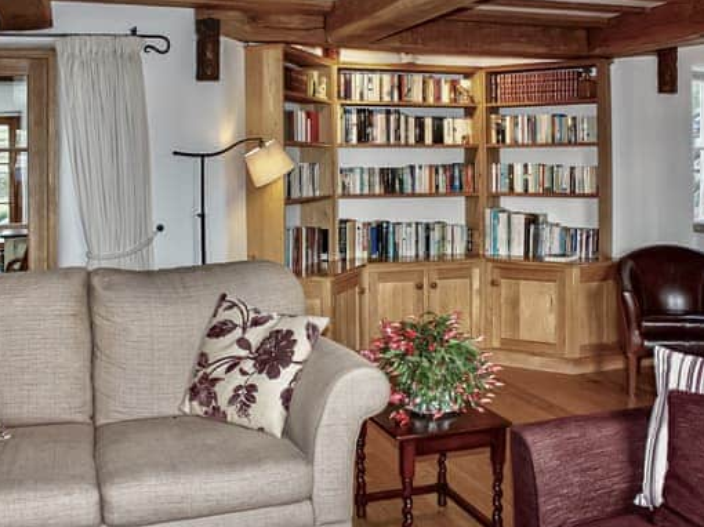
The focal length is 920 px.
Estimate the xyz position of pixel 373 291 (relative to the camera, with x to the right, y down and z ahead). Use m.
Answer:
(0.14, 0.18, 5.94)

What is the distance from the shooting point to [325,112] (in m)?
5.93

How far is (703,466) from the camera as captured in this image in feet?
7.35

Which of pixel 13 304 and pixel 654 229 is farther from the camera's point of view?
pixel 654 229

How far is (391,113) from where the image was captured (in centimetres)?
619

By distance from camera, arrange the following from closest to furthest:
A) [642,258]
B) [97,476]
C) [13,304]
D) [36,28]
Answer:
[97,476] < [13,304] < [36,28] < [642,258]

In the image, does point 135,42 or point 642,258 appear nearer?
point 135,42

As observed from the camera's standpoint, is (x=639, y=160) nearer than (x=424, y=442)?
No

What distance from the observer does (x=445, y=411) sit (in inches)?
119

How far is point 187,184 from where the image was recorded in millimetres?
5177

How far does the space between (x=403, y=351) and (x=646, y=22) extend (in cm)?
348

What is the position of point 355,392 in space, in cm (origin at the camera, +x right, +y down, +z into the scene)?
(1, 40, 286)

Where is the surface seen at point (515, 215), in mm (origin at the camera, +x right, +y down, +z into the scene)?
(1145, -334, 6459)

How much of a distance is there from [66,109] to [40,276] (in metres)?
1.83

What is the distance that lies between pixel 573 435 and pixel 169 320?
1549 mm

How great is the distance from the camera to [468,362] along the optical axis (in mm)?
2994

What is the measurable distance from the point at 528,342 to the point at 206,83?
9.08 feet

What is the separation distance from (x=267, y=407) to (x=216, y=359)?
0.29 meters

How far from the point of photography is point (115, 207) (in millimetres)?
4901

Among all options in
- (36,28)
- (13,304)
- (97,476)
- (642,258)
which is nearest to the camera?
(97,476)

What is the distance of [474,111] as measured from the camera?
6433mm

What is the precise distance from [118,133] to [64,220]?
584 mm

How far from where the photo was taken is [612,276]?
6161mm
